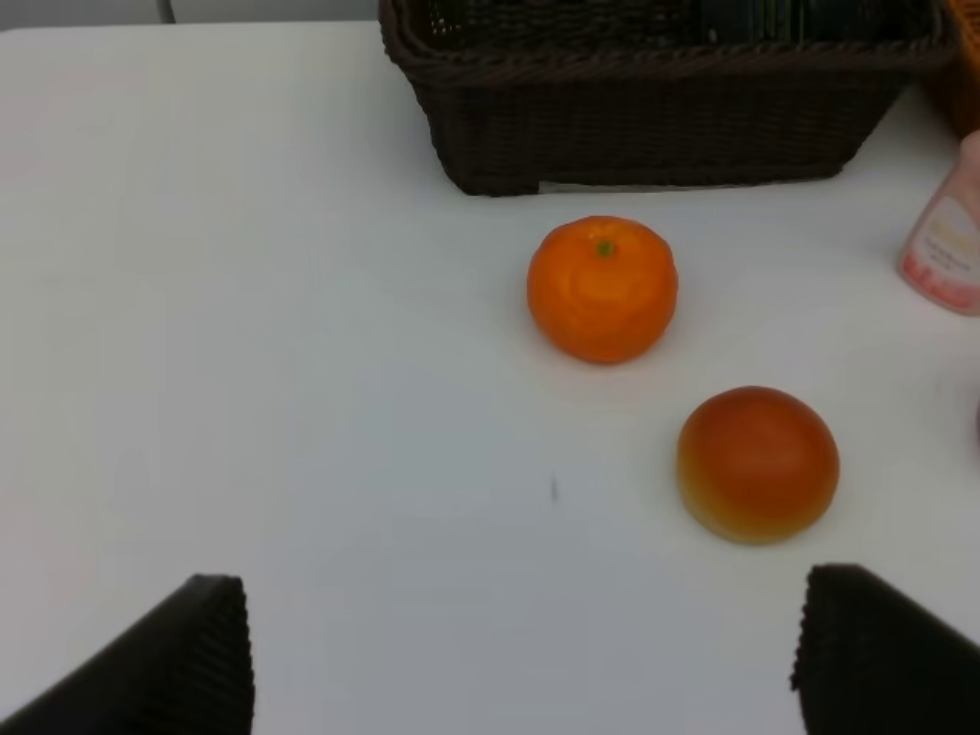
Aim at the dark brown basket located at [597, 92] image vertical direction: Up
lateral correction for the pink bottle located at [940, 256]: Right
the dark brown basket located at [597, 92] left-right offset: Right 46 millimetres
